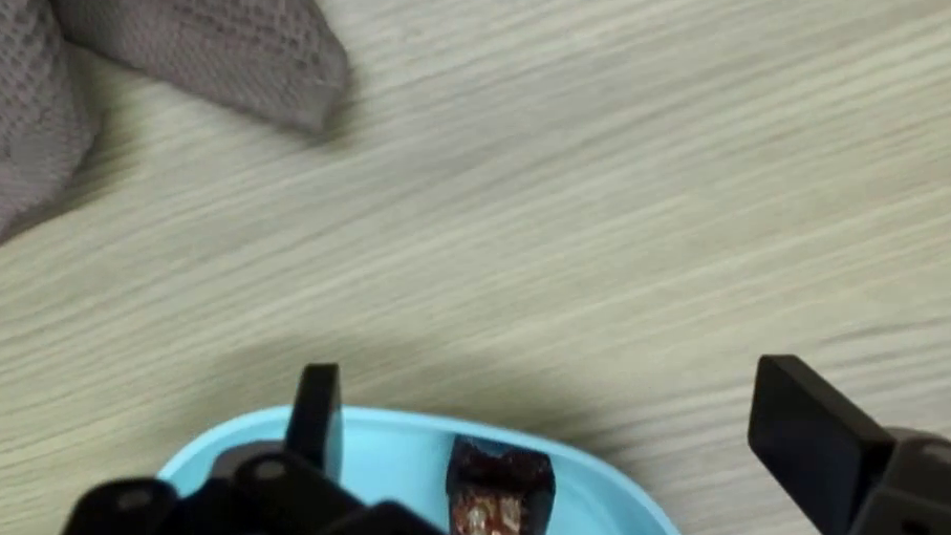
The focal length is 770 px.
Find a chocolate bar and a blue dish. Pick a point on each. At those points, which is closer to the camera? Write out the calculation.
Chocolate bar: pixel (501, 475), depth: about 23.5 cm
Blue dish: pixel (608, 519), depth: about 26.0 cm
Compare the depths: 23.5 < 26.0
Answer: chocolate bar
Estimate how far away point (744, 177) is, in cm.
24.5
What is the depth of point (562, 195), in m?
0.249
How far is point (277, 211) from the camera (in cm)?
25.6
